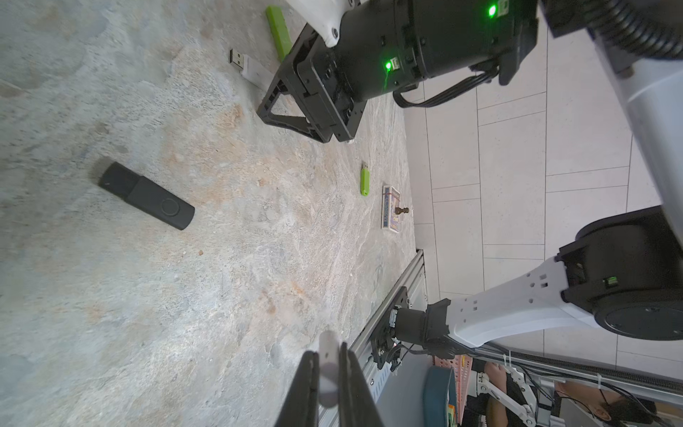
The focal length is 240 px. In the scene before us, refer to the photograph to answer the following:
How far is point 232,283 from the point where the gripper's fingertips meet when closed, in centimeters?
14.1

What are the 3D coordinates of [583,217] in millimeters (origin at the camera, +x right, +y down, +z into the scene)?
(601, -16, 568)

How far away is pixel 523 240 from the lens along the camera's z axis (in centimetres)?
63.9

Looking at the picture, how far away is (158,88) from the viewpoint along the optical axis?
163 millimetres

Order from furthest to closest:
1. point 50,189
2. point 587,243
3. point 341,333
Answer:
point 341,333 > point 587,243 > point 50,189

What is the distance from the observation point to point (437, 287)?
795 mm

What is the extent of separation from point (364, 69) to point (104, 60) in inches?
6.40

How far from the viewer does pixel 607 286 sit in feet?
0.752

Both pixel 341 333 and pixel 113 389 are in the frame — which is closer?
pixel 113 389

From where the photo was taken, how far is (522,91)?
0.559 metres

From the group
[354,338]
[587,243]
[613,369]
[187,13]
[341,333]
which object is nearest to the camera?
[187,13]

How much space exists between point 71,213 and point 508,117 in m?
0.773

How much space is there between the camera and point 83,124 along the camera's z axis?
13.2cm

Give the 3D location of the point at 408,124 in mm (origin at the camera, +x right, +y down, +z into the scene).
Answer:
(226, -274, 701)

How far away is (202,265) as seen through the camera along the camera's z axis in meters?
0.186

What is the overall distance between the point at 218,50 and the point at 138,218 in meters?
0.143

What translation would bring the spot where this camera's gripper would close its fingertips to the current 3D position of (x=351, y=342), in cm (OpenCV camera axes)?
(3.1, 12.5, 28.3)

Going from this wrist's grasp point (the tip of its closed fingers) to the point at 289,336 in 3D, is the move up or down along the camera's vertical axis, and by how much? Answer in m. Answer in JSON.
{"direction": "down", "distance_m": 0.066}

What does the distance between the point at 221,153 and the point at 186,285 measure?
102mm

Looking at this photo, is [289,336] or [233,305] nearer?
[233,305]

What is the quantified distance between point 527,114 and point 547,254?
0.337 meters

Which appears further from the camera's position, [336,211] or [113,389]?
[336,211]

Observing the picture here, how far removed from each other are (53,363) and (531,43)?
1.029 feet

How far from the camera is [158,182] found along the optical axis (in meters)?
0.162

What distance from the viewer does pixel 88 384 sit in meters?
0.132

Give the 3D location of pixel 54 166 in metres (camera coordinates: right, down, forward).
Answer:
(-0.144, -0.028, 0.123)

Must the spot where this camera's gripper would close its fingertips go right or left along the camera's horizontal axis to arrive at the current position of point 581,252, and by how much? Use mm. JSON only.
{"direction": "right", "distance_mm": 279}
